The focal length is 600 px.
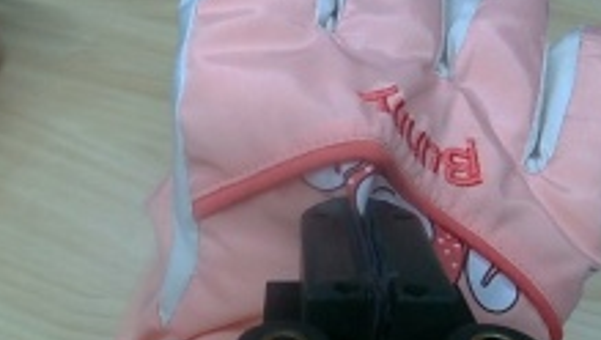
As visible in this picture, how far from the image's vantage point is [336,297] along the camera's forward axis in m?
0.078

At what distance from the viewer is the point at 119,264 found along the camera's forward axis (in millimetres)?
312

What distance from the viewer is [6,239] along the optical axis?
1.061 feet

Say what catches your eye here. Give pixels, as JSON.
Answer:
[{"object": "pink padded glove", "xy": [358, 116]}]

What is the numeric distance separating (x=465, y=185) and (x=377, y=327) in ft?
0.193

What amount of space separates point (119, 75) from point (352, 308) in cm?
35.4

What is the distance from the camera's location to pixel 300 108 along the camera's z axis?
122 millimetres

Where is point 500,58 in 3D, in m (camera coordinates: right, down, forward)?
(0.049, -0.027, 0.150)

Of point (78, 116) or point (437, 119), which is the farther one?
point (78, 116)

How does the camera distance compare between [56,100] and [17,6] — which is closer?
[56,100]

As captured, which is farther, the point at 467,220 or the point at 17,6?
the point at 17,6

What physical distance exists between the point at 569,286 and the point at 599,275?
0.193 m

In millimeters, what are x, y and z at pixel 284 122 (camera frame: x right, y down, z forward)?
(-3, -9, 122)

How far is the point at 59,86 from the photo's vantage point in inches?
15.54

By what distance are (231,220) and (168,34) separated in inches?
12.59

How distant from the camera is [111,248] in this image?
318mm

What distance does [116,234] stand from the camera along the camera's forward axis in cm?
32.4

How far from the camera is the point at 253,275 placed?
133mm
